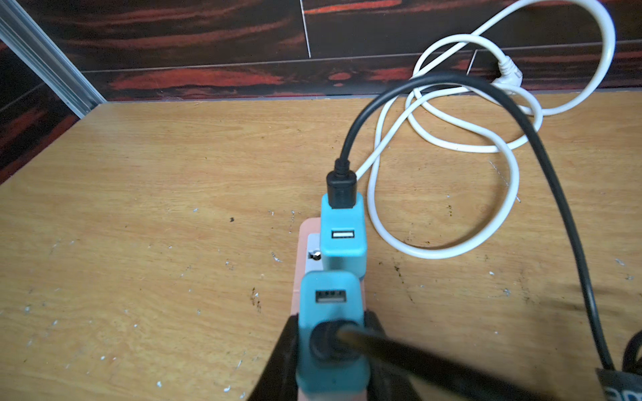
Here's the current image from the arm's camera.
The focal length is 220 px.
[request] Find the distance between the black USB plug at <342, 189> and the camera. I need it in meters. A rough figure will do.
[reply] ~0.11 m
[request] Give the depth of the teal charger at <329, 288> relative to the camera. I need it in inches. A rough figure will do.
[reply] ~3 in
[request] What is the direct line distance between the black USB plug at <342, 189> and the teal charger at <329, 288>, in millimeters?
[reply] ~47 mm
